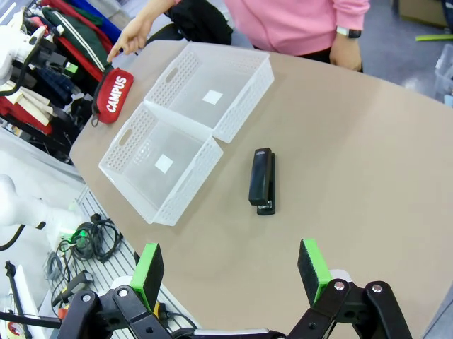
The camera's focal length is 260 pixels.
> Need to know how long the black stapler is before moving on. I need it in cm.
11.9 centimetres.
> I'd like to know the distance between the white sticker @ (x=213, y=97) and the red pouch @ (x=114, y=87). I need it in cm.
43.7 centimetres.
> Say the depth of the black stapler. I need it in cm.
40.9 centimetres.
